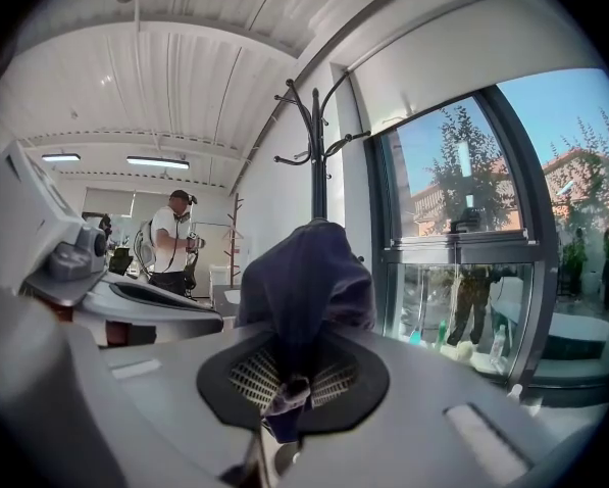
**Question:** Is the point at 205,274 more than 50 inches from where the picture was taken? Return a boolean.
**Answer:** True

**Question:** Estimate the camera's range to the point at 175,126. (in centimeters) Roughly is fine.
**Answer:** The depth is 153 centimeters.

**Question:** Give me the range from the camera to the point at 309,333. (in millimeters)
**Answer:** It's 79 millimeters away.

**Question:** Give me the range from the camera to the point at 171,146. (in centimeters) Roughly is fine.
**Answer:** It's roughly 176 centimeters from the lens.

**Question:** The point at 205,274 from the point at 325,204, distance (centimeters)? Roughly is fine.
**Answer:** Roughly 353 centimeters in a straight line.

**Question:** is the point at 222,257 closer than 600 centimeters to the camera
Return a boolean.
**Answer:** True

